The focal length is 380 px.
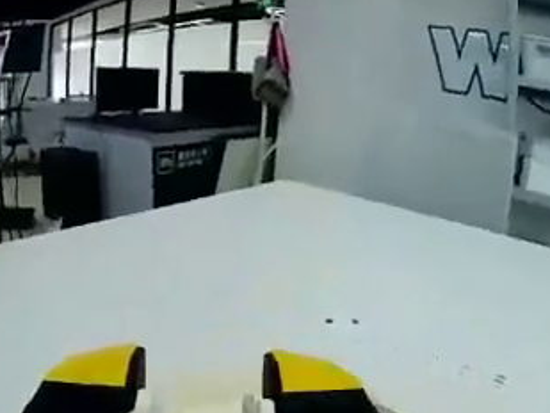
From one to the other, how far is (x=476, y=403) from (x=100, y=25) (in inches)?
226.03

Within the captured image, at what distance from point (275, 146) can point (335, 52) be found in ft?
2.773

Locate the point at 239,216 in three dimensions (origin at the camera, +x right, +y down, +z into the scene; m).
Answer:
(-0.076, 0.021, 0.814)

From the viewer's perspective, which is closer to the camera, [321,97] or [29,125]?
[321,97]

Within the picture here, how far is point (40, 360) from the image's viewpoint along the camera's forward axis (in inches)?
11.90

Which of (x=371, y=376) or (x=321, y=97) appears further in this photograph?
(x=321, y=97)

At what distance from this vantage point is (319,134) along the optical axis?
2622 millimetres

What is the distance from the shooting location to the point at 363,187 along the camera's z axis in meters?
1.211

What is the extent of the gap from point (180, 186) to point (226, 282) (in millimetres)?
1885

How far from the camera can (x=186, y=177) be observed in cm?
233.7

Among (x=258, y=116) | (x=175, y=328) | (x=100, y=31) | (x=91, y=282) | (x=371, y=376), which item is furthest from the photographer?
(x=100, y=31)

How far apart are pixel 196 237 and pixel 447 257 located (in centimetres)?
48.8

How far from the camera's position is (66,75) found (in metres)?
4.783

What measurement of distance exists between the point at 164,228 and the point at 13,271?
0.997 feet

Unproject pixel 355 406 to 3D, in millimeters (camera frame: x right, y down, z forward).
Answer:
(22, 49, 82)

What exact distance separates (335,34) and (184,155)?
4.382 feet

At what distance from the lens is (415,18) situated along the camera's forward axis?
2.250 meters

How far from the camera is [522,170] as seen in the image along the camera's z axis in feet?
5.994

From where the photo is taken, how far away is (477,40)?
6.774 ft

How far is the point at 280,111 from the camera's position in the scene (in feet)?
8.959

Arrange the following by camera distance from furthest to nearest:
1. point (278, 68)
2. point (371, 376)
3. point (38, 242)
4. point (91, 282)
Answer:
point (278, 68) > point (38, 242) > point (91, 282) > point (371, 376)

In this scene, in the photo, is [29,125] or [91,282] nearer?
[91,282]

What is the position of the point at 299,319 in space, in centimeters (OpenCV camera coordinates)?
(3.5, 14.2, 46.0)
